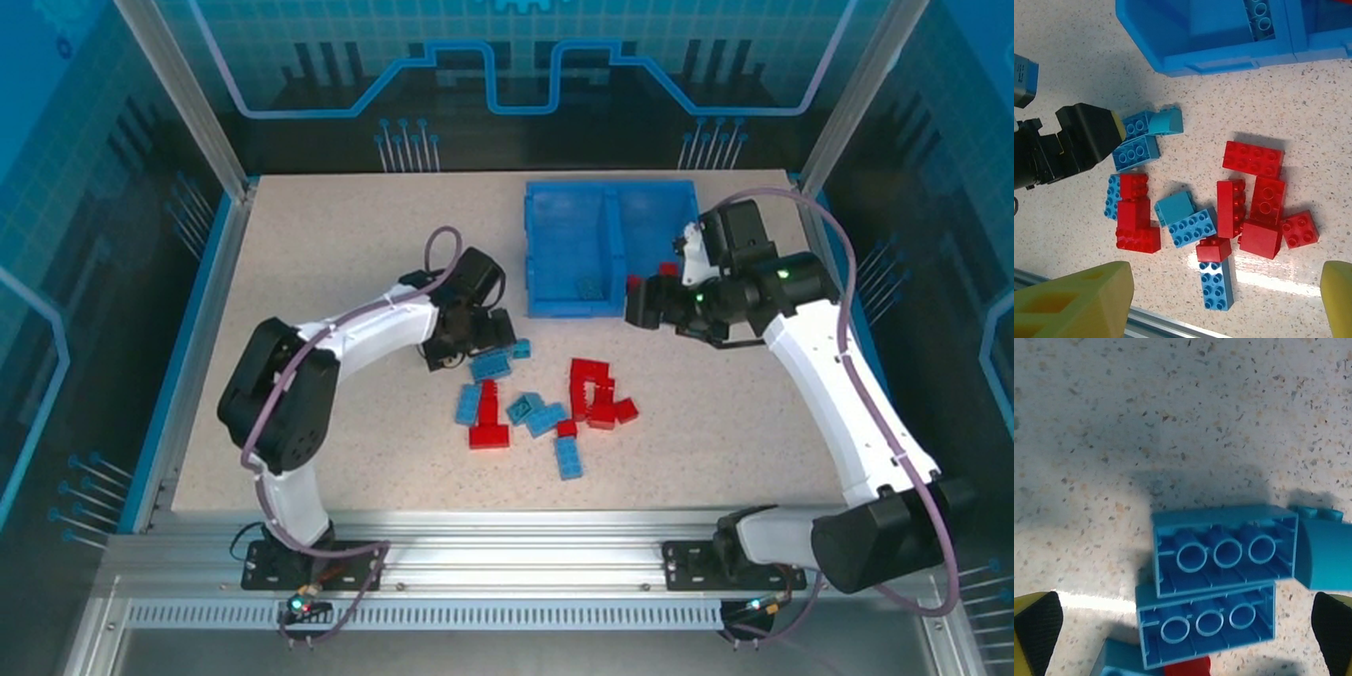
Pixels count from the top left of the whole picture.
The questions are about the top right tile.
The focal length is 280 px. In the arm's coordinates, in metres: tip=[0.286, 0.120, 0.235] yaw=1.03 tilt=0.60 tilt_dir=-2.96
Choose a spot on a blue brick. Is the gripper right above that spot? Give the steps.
Blue brick: at (1261, 17)
Where the gripper would land: (1311, 198)
Gap right in the picture ≈ -0.044 m
Gap up in the picture ≈ 0.189 m
Picture right, in the arm's axes = (cos(yaw), sin(yaw)) = (cos(1.03), sin(1.03)) = (0.515, 0.857)
Picture up, in the arm's axes = (-sin(yaw), cos(yaw)) = (-0.857, 0.515)
Move = gap right * picture right + gap up * picture up = -0.044 * (0.515, 0.857) + 0.189 * (-0.857, 0.515) = (-0.185, 0.060) m
New position = tip + move = (0.286, 0.120) + (-0.185, 0.060) = (0.101, 0.180) m
Distance to move = sqrt((-0.185)^2 + 0.060^2) = 0.194 m
Lined up (within 0.02 m)? 0.194 >= 0.02, so no
